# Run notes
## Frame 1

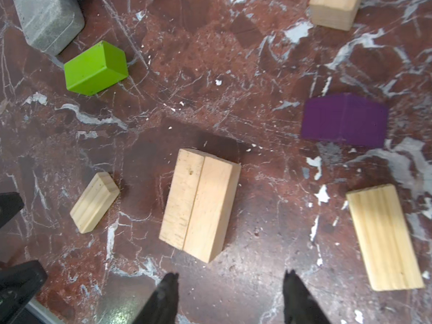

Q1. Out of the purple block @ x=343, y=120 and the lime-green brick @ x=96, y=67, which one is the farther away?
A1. The lime-green brick

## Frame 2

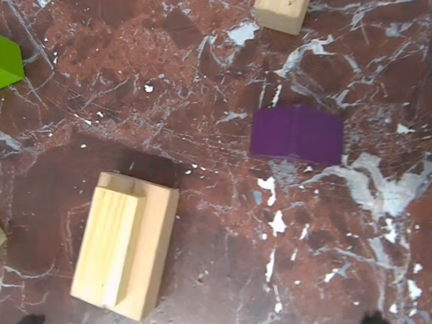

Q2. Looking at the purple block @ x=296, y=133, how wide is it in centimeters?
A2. 3.1 cm

